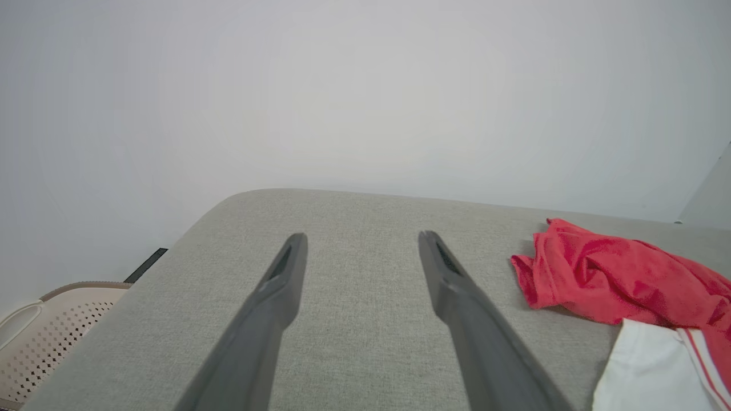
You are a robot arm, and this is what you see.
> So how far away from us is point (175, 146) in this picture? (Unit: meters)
0.606
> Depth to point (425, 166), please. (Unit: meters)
0.578
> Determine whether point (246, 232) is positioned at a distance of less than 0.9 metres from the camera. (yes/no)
Yes
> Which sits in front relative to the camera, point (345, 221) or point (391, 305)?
point (391, 305)
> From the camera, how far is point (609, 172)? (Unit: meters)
0.550
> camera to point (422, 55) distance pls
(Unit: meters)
0.478
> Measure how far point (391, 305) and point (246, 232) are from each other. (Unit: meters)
0.219
